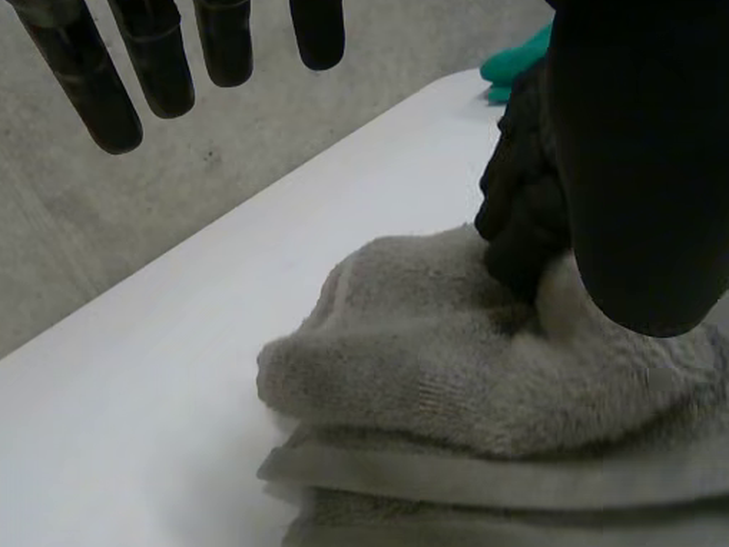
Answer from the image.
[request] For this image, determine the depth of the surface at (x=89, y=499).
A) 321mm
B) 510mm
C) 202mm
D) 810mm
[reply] A
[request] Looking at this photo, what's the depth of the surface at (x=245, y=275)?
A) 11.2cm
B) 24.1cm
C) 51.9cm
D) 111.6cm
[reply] C
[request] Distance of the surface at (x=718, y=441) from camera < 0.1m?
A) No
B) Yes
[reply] A
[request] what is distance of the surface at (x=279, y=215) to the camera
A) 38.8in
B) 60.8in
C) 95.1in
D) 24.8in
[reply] D
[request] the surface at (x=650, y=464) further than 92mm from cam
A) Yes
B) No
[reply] A
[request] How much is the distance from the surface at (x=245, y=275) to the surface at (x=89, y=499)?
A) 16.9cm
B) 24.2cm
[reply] B
